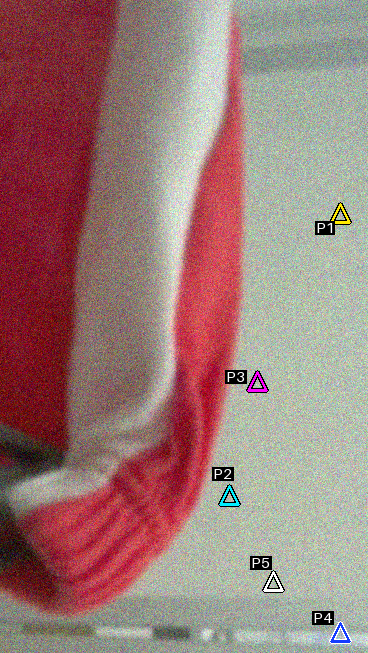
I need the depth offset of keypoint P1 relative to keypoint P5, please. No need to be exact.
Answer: 29 centimeters.
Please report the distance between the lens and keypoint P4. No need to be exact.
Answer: Keypoint P4 sits about 70 centimeters away.
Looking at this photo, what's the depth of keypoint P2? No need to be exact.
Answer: 79 centimeters or so.
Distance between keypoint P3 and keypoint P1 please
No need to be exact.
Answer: Just about 31 centimeters.
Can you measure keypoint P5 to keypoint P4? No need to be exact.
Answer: Around 10 centimeters.
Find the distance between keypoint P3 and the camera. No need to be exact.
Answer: Its depth is about 87 centimeters.
